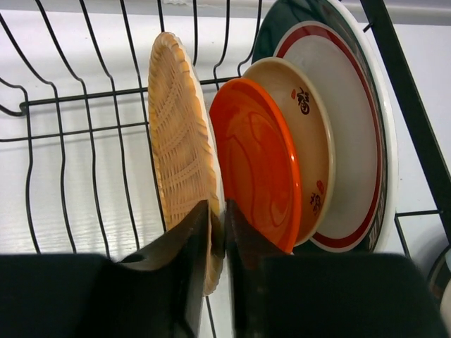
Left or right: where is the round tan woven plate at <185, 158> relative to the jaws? Left.
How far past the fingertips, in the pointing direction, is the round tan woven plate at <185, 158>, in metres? Roughly 0.047 metres.
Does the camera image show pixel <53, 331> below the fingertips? Yes.
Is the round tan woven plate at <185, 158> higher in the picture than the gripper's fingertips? Yes.
